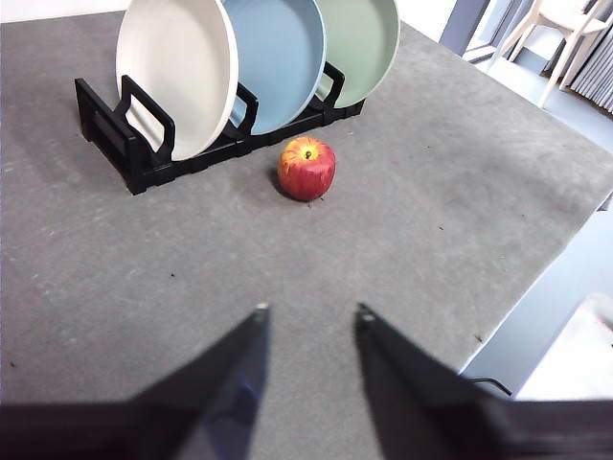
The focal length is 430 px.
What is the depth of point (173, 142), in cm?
48.9
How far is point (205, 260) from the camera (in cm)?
45.4
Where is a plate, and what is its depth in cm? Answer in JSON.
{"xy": [177, 52], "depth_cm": 50.8}
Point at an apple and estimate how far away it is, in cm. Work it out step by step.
Pixel: (307, 160)
Edge pixels: (296, 198), (315, 139)
Apparent size = sqrt((315 - 296)^2 + (198 - 139)^2) = 62 px
Actual size ≈ 7.6 cm
Distance from the camera = focal length * actual size / apparent size = 430 * 7.6 / 62 = 52.7 cm
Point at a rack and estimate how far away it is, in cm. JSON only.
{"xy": [144, 167], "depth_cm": 48.8}
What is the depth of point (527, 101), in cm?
92.4
